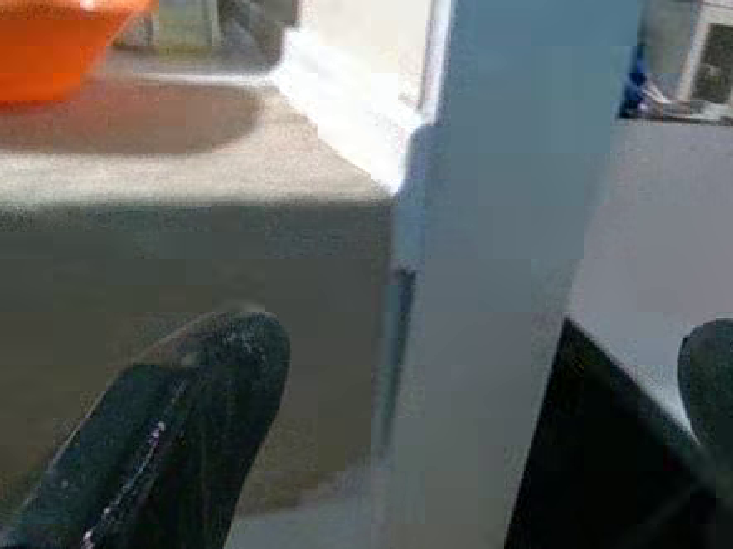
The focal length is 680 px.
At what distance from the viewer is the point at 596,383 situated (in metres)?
0.36

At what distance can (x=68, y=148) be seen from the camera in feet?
1.01

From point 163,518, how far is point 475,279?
10.07 inches

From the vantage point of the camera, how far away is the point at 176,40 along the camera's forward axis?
0.54 meters

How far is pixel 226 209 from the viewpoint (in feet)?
0.86

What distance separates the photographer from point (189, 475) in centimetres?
7.1

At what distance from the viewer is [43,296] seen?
0.827ft

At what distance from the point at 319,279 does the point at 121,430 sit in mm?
215

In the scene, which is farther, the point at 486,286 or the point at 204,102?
the point at 204,102

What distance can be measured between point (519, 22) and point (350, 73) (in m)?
0.12

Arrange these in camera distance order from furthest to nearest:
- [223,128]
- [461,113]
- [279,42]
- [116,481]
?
[279,42] > [223,128] > [461,113] > [116,481]

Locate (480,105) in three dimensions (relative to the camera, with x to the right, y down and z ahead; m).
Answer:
(0.046, -0.067, 0.267)

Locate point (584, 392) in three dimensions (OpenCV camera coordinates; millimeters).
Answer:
(123, 67, 370)

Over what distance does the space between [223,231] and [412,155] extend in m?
0.08

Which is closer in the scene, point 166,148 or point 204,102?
point 166,148

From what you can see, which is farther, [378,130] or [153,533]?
[378,130]

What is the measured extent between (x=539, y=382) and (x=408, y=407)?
0.08 meters

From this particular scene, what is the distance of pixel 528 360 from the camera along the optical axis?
1.155ft

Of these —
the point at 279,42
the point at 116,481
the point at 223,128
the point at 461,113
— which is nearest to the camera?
the point at 116,481

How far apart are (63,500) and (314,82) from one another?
0.37m

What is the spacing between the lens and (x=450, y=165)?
277 mm

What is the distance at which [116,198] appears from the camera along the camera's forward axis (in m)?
0.25

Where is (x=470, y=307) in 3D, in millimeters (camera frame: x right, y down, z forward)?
(50, 16, 319)
